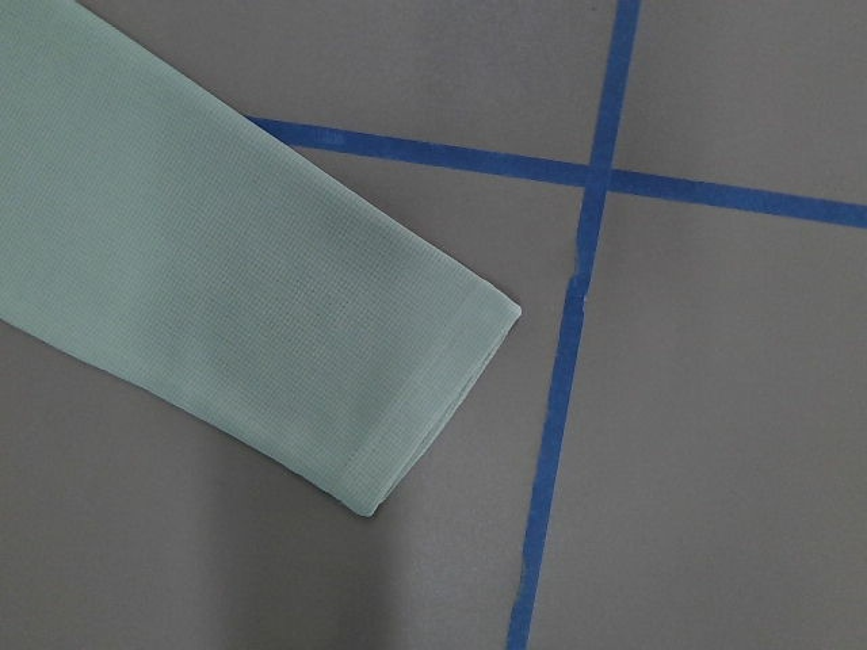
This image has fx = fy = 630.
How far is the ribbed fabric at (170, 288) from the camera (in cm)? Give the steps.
Real size: about 13.5 cm
Endpoints: (114, 372), (272, 139)
Size in pixels = sqrt((272 - 114)^2 + (372 - 139)^2) = 282 px
Depth = focal length * real size / size in pixels = 630 * 13.5 / 282 = 30.2 cm
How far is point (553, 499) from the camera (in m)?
0.299
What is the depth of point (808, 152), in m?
0.279
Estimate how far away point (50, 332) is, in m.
0.298
